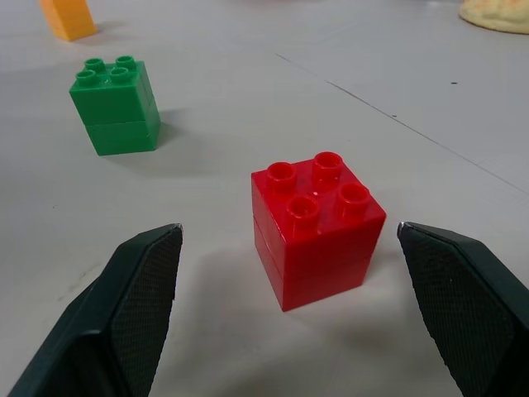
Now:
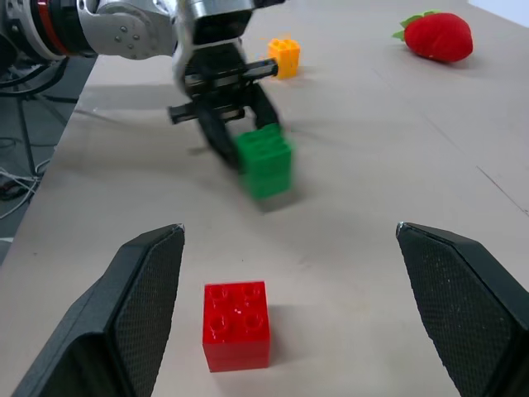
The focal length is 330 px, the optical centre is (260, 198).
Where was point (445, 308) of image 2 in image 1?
on the gripper
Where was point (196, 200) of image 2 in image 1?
out of view
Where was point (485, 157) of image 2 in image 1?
[335, 69]
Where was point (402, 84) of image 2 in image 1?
[232, 21]
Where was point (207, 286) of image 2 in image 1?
out of view
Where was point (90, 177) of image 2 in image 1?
out of view
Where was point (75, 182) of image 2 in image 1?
out of view
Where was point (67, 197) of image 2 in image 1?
out of view
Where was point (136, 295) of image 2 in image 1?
on the gripper
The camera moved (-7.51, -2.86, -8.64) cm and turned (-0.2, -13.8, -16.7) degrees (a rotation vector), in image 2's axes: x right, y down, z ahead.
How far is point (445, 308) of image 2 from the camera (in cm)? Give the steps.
Match in image 1: it moves with the camera, so can't triangulate
Depth by eye ≈ 7.7 cm
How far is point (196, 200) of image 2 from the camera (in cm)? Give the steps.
Match in image 1: out of view, so can't triangulate
Depth by eye ≈ 25.6 cm
